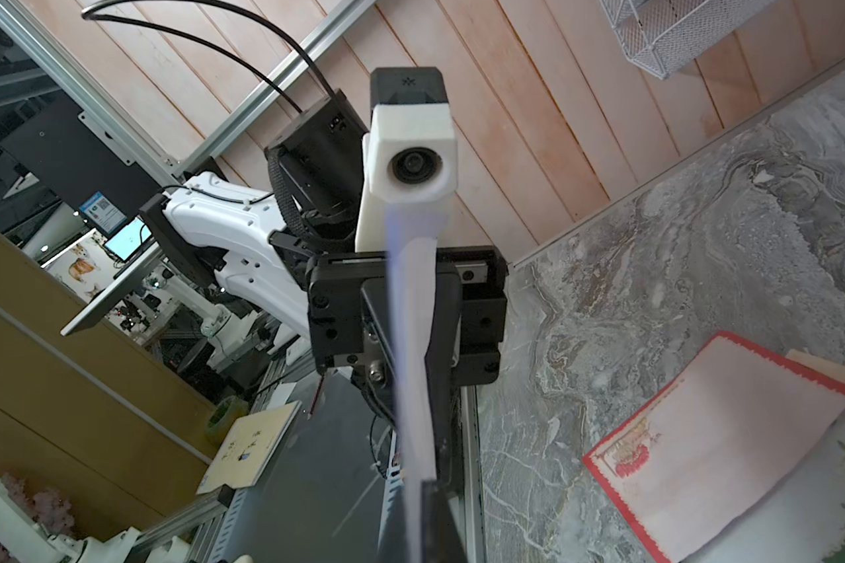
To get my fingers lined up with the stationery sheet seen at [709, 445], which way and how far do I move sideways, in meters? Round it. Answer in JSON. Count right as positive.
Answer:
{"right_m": 0.23}
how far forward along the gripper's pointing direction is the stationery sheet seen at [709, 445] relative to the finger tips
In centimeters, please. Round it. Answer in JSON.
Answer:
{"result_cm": 19}
